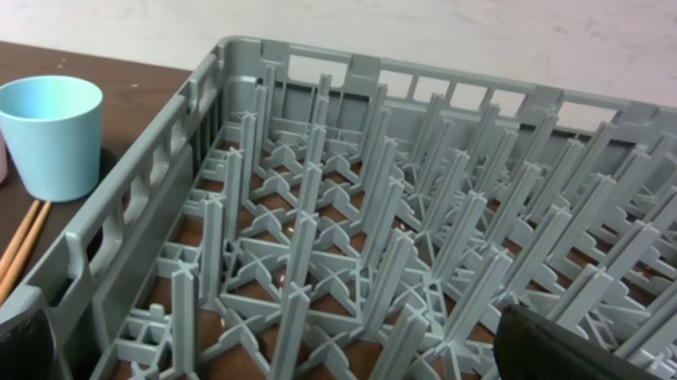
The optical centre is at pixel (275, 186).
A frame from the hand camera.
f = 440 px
[request] Estimate where the light blue cup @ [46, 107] is relative to the camera in 3D, returning x, y, z in centimetres with axes x right, y up, z backward.
[reply] -18.8, 6.5, -35.4
